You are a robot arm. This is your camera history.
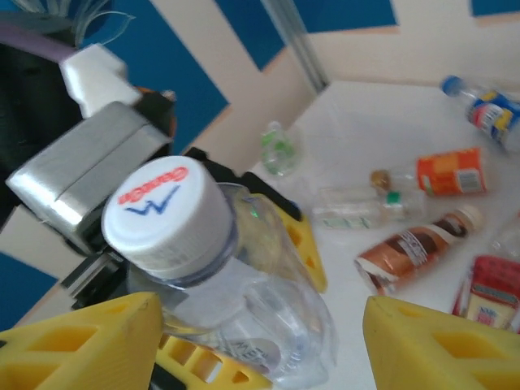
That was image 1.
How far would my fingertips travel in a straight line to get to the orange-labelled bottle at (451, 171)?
around 16.3 inches
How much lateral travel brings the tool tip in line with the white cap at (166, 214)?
0.9 inches left
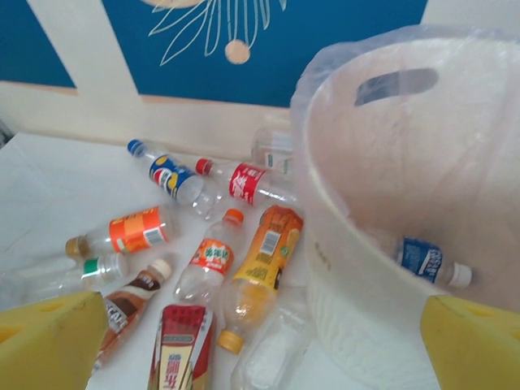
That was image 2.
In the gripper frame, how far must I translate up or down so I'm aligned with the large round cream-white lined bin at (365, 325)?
4.4 inches down
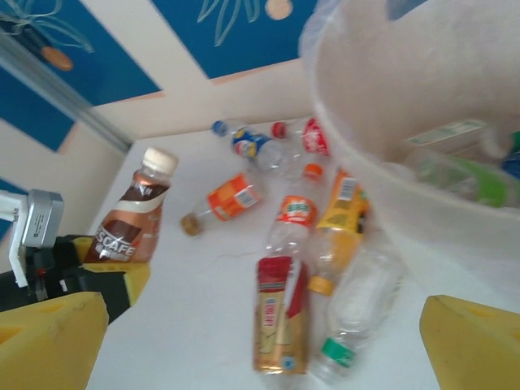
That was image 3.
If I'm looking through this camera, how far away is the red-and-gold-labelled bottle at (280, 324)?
around 14.9 inches
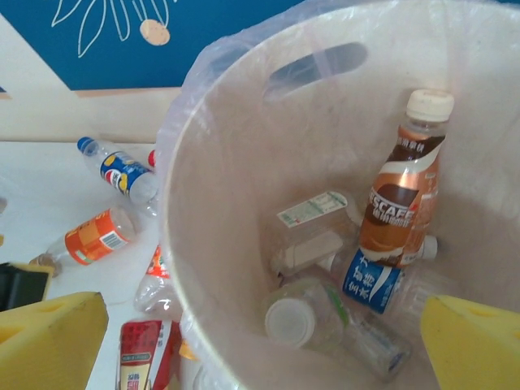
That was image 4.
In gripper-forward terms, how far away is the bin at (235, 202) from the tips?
around 6.5 inches
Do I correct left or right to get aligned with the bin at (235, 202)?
left
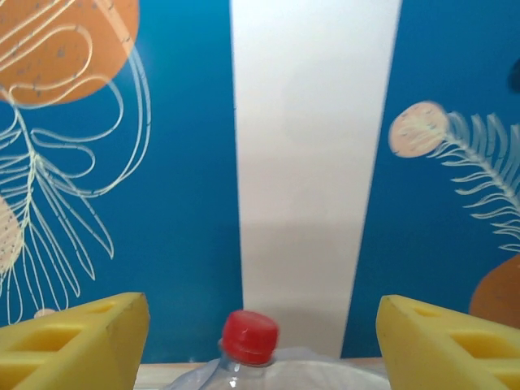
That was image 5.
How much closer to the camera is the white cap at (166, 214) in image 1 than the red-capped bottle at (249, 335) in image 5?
3.3 inches
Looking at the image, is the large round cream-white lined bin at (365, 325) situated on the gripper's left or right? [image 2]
right
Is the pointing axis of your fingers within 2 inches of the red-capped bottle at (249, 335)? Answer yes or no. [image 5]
no
